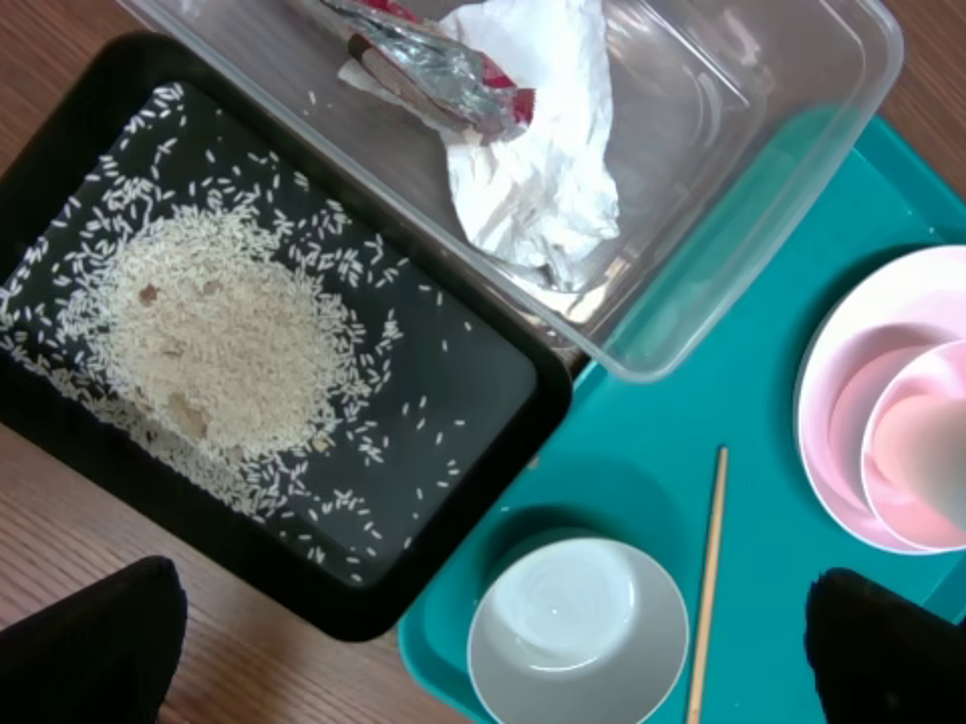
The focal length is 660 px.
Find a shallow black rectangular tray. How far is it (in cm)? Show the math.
Location: (145, 61)
Edge pixels: (6, 171), (467, 531)
Span in the image = √((467 − 6)² + (531 − 171)²) = 585 px
Physical span ≈ 29.1 cm
Distance = focal length × physical span ÷ span in the image = 660 × 29.1 ÷ 585 = 32.8 cm
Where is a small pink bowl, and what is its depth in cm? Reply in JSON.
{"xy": [964, 371], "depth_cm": 36.4}
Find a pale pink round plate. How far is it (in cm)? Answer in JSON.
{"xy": [954, 292], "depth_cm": 38.7}
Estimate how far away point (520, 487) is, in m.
0.38
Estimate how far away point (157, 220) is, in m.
0.33
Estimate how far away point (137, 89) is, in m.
0.32
